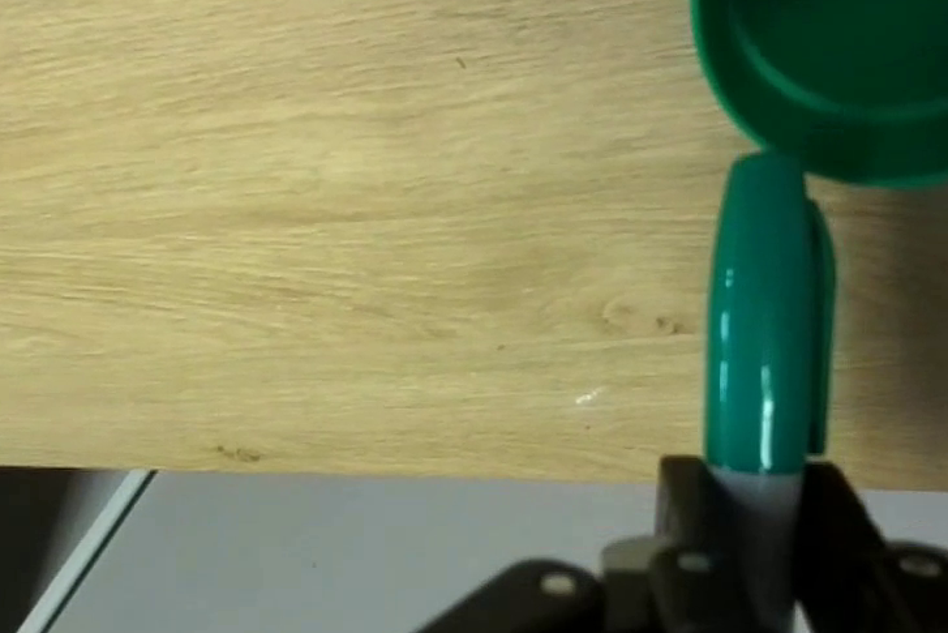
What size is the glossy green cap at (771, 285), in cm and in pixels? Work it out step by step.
True size ~ 5.4 cm
Edges: (762, 473), (778, 154)
Size in pixels = sqrt((778 - 762)**2 + (473 - 154)**2) = 319 px
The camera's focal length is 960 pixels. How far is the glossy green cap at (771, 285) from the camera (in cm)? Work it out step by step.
Distance from the camera = focal length * true size / size in pixels = 960 * 5.4 / 319 = 16.3 cm
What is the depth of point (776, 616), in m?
0.153
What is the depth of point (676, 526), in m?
0.147
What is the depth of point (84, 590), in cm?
97.6
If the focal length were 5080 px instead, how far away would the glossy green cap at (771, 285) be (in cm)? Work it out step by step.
Distance from the camera = focal length * true size / size in pixels = 5080 * 5.4 / 319 = 86.0 cm
